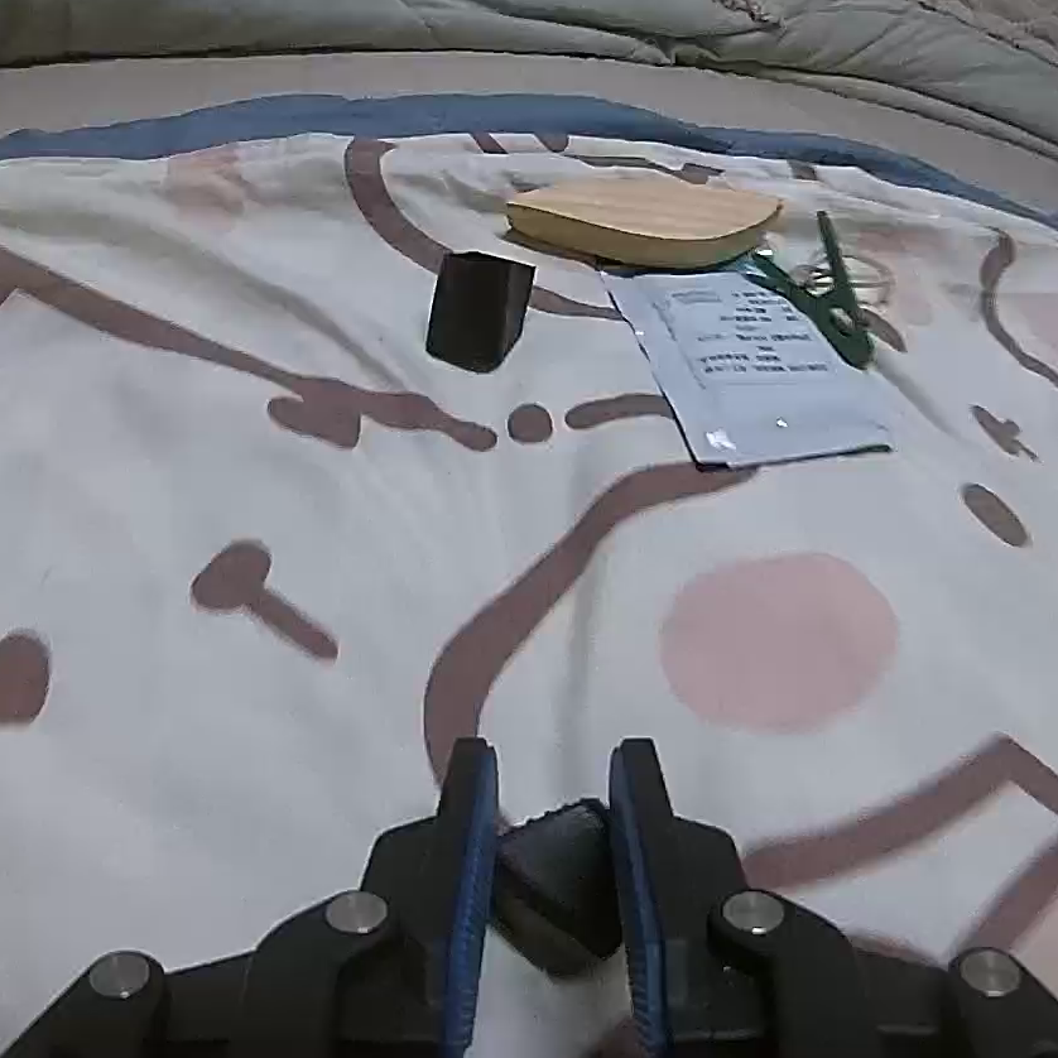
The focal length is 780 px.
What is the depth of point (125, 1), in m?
0.339
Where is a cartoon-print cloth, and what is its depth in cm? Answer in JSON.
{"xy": [66, 556], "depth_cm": 15.1}
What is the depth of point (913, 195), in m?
0.288
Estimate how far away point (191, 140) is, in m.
0.250
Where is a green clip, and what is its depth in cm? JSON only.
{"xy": [823, 299], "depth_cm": 24.0}
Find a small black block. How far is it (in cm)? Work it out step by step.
Pixel: (480, 294)
Opposite edges: (433, 300), (523, 322)
Size in pixels = √((523 − 433)² + (322 − 300)²) = 93 px
Actual size ≈ 2.7 cm
Depth = focal length × actual size / size in pixels = 780 × 2.7 / 93 = 22.6 cm
